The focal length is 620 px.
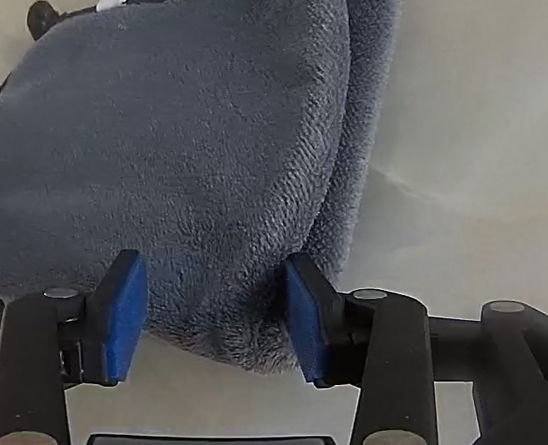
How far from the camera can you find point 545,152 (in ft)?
0.526

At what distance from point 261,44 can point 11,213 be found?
111 millimetres

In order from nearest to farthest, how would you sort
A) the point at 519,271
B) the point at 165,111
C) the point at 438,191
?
the point at 519,271 < the point at 438,191 < the point at 165,111

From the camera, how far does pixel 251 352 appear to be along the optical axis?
0.494 ft

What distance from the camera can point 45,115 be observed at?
0.232 meters

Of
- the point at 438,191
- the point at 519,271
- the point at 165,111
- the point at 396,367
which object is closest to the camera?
the point at 396,367

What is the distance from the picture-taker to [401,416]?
71mm

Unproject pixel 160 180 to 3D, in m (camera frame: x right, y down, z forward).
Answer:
(-0.034, -0.012, 0.186)

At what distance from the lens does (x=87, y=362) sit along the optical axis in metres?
0.096

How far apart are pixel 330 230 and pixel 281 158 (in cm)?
2.3

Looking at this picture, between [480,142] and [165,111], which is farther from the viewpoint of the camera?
[165,111]

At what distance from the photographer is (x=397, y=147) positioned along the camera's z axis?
186 millimetres

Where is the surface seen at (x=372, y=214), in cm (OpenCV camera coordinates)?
(2.9, -0.2, 18.2)

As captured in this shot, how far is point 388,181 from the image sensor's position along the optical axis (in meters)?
0.183

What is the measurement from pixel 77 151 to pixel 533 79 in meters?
0.155

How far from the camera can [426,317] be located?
0.096 metres

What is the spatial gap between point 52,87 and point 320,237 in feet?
0.447

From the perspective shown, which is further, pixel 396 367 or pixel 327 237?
pixel 327 237

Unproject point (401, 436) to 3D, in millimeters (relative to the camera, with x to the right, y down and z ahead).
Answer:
(15, 24, 67)

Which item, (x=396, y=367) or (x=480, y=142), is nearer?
(x=396, y=367)

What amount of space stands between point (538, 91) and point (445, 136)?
0.031 metres

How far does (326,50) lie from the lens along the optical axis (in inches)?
6.82

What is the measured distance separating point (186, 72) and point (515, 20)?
0.360ft
